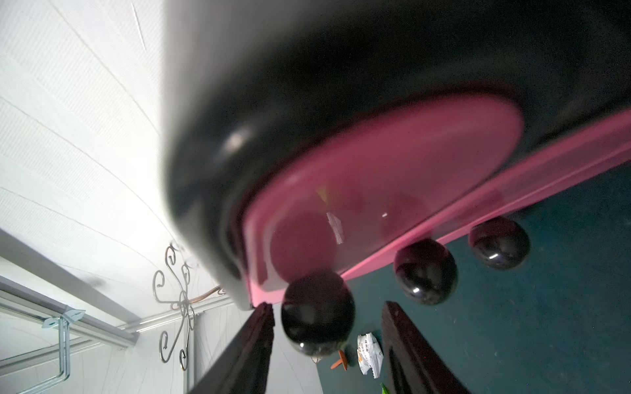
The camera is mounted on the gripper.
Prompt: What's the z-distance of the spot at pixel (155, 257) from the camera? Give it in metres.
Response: approximately 0.533 metres

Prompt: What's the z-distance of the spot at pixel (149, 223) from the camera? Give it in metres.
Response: approximately 0.452 metres

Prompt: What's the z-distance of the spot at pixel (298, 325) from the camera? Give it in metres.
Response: approximately 0.086 metres

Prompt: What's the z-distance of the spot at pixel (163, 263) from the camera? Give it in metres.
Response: approximately 0.562 metres

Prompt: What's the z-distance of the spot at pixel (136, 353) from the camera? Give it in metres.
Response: approximately 0.707 metres

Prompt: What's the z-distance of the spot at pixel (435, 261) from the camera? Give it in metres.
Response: approximately 0.110 metres

